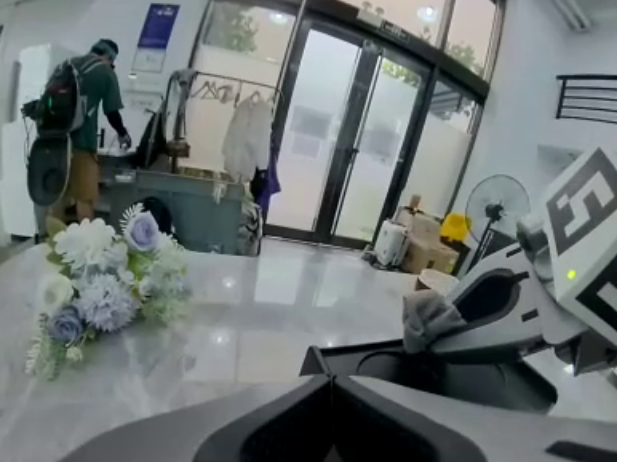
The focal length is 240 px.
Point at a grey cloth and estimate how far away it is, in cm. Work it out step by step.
Position in the image: (430, 317)
Opposite edges: (404, 329), (449, 300)
Size in pixels = sqrt((449 - 404)**2 + (329 - 300)**2) = 54 px
True size ~ 4.5 cm
Depth = focal length * true size / size in pixels = 240 * 4.5 / 54 = 20.0 cm
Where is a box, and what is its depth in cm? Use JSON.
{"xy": [422, 251], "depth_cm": 248.7}
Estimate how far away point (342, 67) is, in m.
2.233
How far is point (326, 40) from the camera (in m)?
2.063
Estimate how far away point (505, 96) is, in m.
2.520
